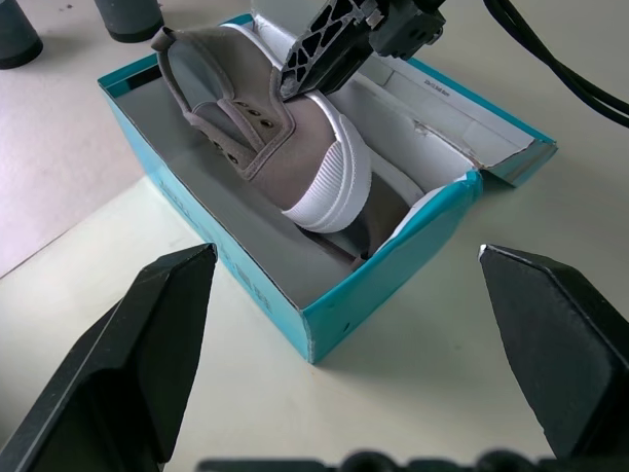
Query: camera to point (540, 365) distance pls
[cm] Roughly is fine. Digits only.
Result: 8
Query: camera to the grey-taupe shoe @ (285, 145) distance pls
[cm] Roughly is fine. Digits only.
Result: 25
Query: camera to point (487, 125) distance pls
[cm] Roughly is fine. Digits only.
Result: 30
